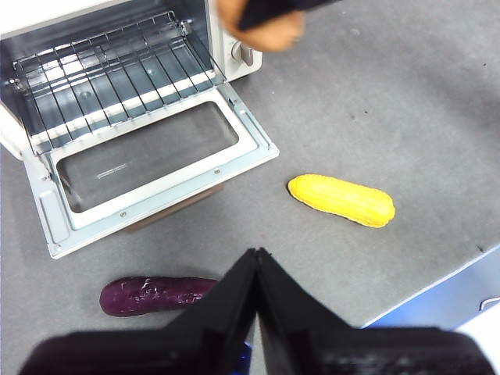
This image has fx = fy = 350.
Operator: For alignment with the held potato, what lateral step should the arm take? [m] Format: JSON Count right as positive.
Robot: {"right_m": 0.006}
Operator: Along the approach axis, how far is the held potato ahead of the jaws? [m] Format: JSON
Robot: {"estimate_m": 0.164}
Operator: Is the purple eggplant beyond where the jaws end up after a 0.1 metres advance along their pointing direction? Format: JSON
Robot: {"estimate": true}
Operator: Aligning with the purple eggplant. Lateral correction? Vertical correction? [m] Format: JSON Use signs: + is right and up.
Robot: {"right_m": -0.111, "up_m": -0.171}
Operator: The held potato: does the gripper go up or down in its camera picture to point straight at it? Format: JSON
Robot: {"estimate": "up"}
